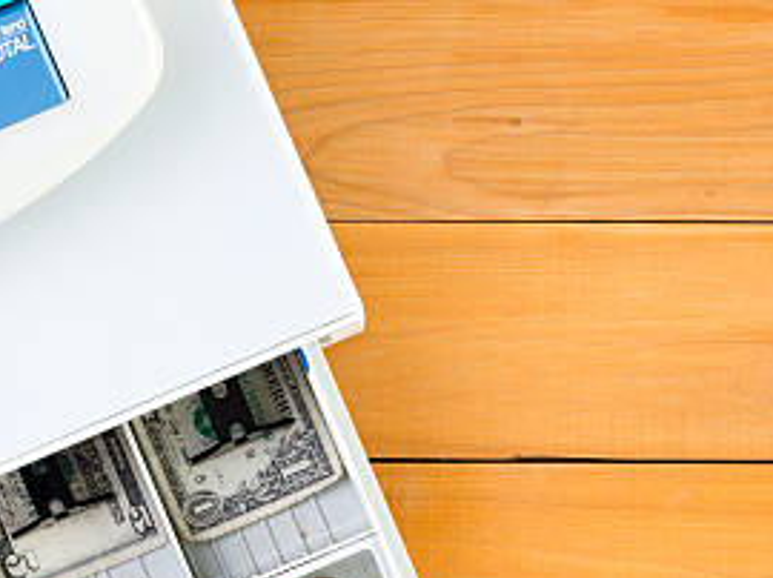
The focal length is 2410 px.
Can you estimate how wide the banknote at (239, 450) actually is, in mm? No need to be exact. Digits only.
65
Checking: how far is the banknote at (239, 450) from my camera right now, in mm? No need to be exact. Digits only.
879
